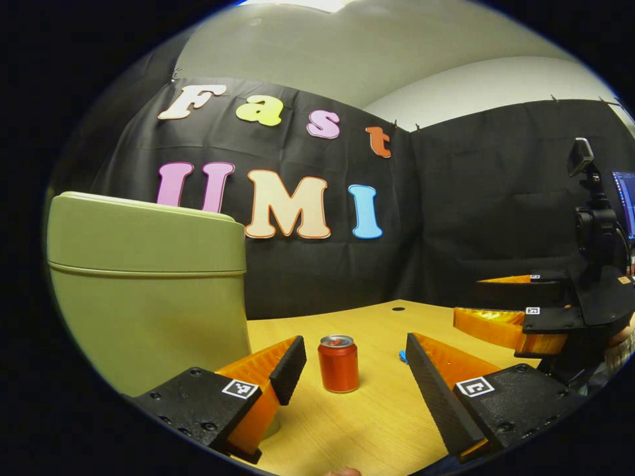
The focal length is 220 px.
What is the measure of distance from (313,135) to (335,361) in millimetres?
986

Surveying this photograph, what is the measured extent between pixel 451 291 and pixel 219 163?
3.844ft

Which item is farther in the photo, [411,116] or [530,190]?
[411,116]

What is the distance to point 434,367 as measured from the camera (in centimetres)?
7.4

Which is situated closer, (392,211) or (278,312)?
(278,312)

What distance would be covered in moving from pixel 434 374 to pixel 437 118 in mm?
1731

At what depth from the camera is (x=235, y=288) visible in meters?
0.175

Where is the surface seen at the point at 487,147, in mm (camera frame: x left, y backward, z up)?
(-803, -695, 530)

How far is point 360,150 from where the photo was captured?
0.991 metres

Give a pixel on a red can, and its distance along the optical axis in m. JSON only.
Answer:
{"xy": [337, 363], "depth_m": 0.237}

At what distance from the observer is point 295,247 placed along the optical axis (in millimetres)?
757

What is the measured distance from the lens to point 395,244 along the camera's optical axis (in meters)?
0.947

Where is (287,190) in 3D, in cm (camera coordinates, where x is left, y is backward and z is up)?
(11.8, -78.1, 20.2)

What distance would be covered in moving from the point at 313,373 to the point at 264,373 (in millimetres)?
299

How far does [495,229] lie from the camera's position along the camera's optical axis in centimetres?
66.0

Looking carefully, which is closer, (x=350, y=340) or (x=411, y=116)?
(x=350, y=340)

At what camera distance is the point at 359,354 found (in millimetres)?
376

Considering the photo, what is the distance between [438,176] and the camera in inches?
37.00
